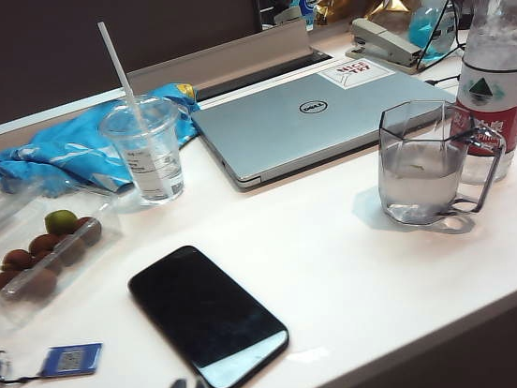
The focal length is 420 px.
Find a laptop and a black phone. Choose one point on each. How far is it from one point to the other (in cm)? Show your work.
Laptop: at (307, 117), depth ≈ 60.5 cm
Black phone: at (207, 317), depth ≈ 37.9 cm
Offset in the image plane ≈ 26.9 cm
Depth offset = 60.5 − 37.9 = 22.6 cm
Total distance = √(offset in the image plane² + depth offset²) = √(26.9² + 22.6²) = 35.1 cm
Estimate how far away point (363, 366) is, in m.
0.330
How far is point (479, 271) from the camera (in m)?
0.376
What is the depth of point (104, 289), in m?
0.442
